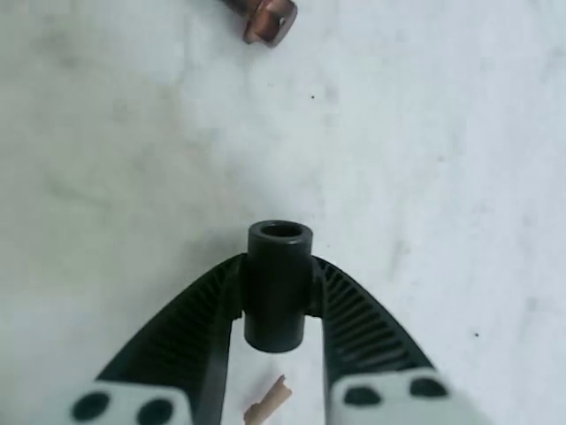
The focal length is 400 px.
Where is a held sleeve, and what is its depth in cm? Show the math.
Pixel: (278, 292)
Opposite edges: (270, 352), (286, 222)
Apparent size = sqrt((286 - 270)^2 + (352 - 222)^2) = 131 px
Real size: about 4.0 cm
Depth = focal length * real size / apparent size = 400 * 4.0 / 131 = 12.2 cm
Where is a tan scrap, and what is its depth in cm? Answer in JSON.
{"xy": [269, 403], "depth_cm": 13.9}
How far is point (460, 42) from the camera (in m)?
0.149
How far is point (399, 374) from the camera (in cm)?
8.1
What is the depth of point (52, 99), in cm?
12.9
